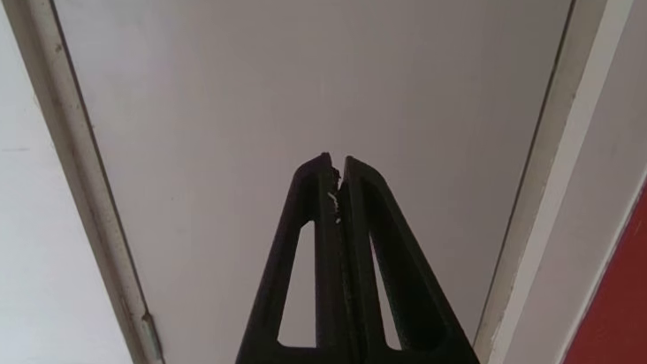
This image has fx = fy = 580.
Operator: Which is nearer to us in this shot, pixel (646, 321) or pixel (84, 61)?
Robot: pixel (84, 61)
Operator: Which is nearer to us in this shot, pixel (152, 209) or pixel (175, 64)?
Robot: pixel (175, 64)
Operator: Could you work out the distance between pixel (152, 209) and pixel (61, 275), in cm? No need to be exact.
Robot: about 16 centimetres
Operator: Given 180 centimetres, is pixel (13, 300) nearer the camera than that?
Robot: yes
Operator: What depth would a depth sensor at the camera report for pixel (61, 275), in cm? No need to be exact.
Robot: about 74 centimetres
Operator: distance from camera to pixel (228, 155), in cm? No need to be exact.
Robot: about 67 centimetres
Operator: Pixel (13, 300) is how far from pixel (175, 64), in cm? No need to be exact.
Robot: about 44 centimetres
